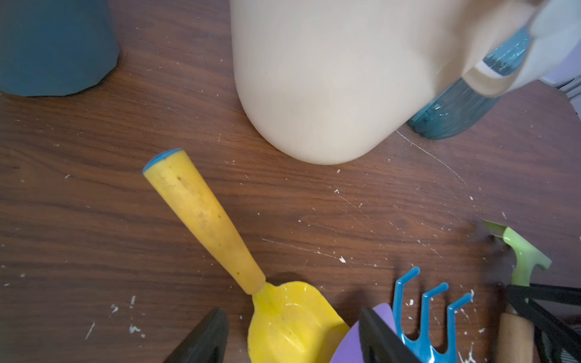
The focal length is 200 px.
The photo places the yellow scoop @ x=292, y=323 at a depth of 157 mm.
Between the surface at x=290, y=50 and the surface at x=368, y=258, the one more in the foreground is the surface at x=290, y=50.
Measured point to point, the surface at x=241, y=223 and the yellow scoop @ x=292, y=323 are 85 mm apart.
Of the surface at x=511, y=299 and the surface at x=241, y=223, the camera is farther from the surface at x=511, y=299.
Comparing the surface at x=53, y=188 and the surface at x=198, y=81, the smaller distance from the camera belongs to the surface at x=53, y=188.
